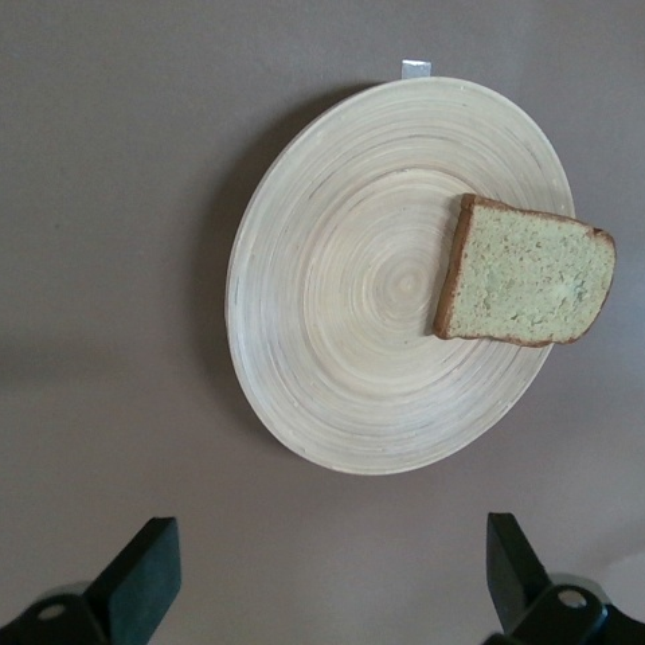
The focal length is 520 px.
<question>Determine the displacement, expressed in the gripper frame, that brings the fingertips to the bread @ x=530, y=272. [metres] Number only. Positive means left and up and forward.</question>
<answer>[-0.141, +0.085, +0.266]</answer>
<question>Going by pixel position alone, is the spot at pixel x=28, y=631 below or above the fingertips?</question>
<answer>below</answer>
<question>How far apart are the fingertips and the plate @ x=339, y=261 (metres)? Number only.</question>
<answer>0.243</answer>
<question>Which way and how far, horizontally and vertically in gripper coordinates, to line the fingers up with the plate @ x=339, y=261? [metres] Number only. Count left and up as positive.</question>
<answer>[+0.011, +0.092]</answer>
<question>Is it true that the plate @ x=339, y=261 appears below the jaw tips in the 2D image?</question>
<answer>no</answer>
